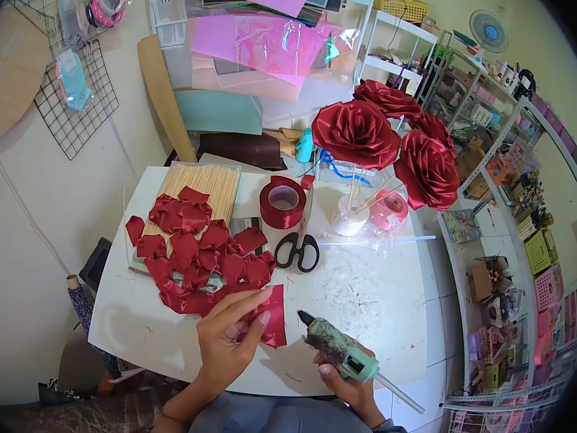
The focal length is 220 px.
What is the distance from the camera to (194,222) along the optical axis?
34.6 centimetres

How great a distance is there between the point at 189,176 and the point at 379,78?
1.22 metres

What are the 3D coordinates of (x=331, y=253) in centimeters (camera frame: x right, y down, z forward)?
(7.5, 6.4, 37.8)

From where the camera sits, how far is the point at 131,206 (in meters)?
0.37

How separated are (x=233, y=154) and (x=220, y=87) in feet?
1.52

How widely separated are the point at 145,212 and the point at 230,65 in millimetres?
832

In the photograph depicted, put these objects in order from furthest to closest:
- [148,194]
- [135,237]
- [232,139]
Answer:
[232,139]
[148,194]
[135,237]

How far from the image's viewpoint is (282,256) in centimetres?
35.3

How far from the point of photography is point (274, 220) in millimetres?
375

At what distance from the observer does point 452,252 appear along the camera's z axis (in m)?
1.02

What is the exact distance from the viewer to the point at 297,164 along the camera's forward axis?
1420 millimetres

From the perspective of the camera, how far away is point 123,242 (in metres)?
0.33

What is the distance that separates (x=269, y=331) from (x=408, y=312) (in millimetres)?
262

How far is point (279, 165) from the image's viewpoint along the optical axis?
1365 mm

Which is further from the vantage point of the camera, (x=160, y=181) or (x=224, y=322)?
(x=160, y=181)

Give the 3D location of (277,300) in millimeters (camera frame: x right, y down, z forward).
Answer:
(-11, 86, 218)

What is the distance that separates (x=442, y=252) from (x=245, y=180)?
4.148 feet

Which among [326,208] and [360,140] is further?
[326,208]

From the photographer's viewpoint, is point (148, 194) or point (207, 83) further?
point (207, 83)

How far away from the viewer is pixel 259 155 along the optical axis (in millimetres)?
1373

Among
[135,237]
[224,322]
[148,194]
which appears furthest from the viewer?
[148,194]

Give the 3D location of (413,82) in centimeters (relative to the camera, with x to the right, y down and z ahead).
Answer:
(65.6, -67.3, 85.4)

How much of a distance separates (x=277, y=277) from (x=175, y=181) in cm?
26.2
